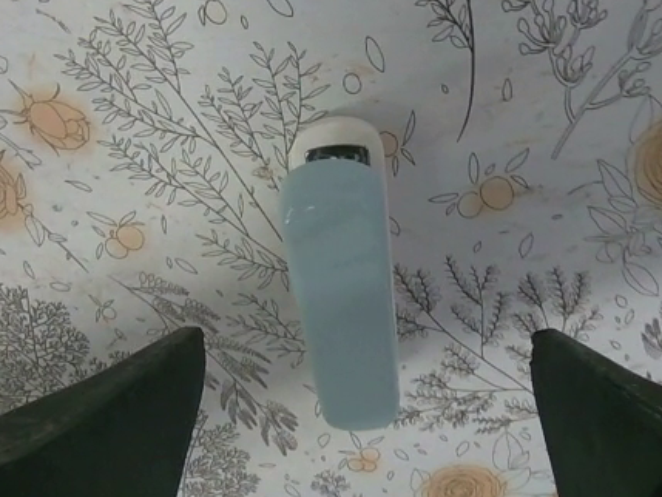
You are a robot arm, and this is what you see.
Query: How far from the camera would you say point (179, 294) is? Round it.
Result: 23cm
Query: Order point (301, 372) and point (647, 476) by distance to the camera: which is closest?
Result: point (647, 476)
Query: Which is closer: point (287, 246), point (17, 365)?
Result: point (287, 246)
Query: Let me know the depth of point (528, 57). Round it.
Result: 18cm
